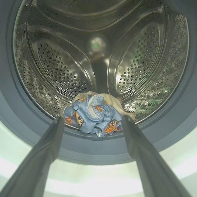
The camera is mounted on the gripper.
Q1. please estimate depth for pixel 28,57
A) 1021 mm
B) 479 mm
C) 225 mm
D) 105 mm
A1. B) 479 mm

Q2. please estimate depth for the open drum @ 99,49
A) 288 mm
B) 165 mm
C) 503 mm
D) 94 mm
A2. C) 503 mm

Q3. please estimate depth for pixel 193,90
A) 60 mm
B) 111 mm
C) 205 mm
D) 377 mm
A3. C) 205 mm

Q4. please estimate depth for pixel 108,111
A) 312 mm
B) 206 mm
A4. A) 312 mm

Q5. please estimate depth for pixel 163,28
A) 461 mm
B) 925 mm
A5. A) 461 mm

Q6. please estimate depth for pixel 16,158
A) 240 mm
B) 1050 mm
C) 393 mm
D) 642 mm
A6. A) 240 mm

